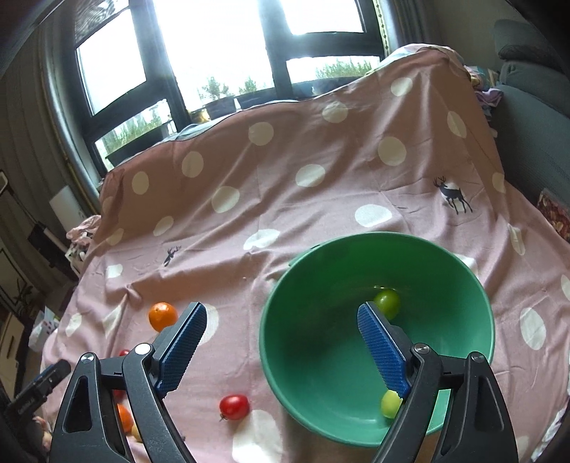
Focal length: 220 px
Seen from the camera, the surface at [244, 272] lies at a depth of 31.2 centimetres.
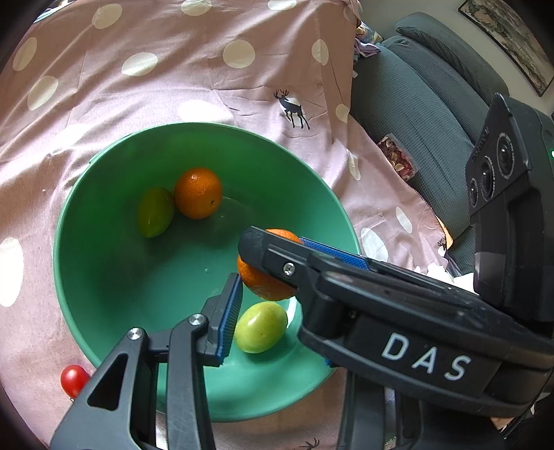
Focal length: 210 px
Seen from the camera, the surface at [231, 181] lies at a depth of 19.7 centimetres.
